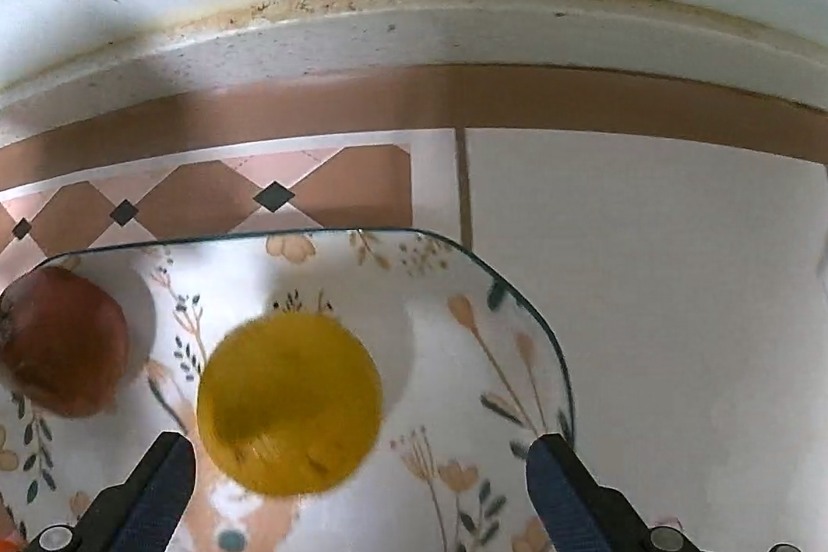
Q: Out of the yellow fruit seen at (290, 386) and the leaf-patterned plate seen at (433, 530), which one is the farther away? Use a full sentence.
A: For the yellow fruit seen at (290, 386) versus the leaf-patterned plate seen at (433, 530), the deeper object is the leaf-patterned plate.
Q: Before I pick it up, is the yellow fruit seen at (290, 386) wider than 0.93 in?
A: yes
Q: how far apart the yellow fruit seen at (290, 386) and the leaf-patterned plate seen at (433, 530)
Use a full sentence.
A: The segment joining the yellow fruit seen at (290, 386) and the leaf-patterned plate seen at (433, 530) has a length of 9.1 cm.
